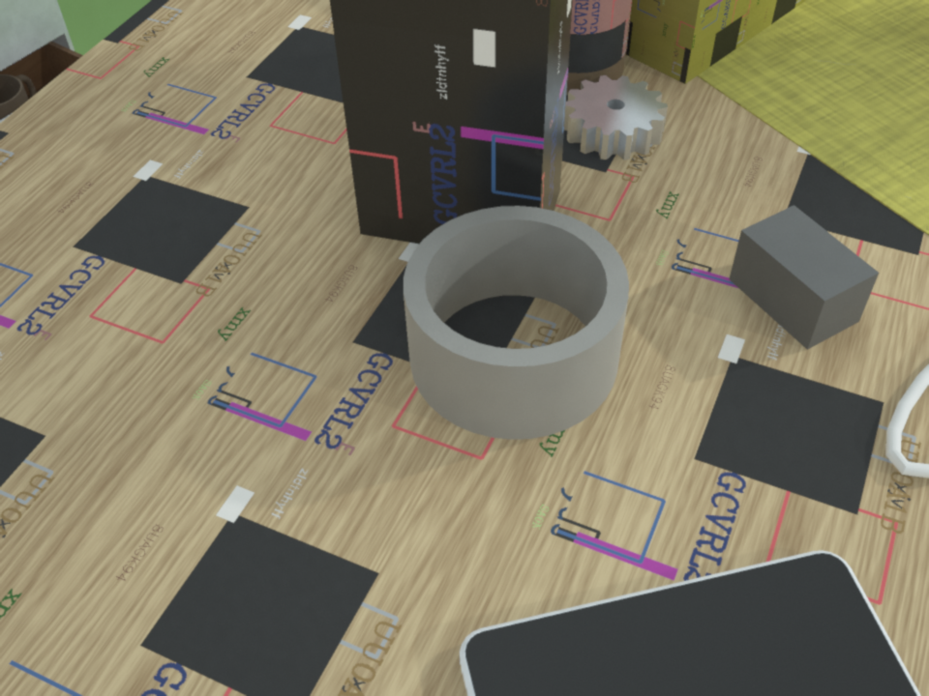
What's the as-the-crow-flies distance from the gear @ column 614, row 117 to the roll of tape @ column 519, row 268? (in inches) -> Around 5.1 inches.
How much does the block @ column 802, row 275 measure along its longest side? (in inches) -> About 2.7 inches.
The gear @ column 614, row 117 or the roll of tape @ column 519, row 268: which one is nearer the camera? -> The roll of tape is nearer.
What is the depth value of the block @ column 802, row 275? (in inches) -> 17.4 inches.
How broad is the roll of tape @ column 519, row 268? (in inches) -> I'd put it at 3.4 inches.
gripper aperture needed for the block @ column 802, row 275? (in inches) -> The block @ column 802, row 275: about 1.8 inches.
